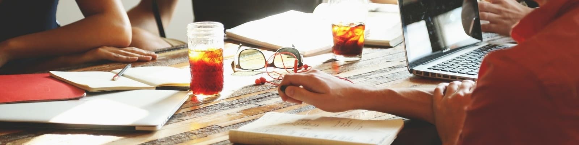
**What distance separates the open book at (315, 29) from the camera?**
around 1.82m

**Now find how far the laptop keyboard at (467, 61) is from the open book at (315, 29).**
around 0.38m

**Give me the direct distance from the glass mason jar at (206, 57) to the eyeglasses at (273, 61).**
around 0.24m

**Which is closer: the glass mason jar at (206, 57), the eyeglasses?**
the glass mason jar

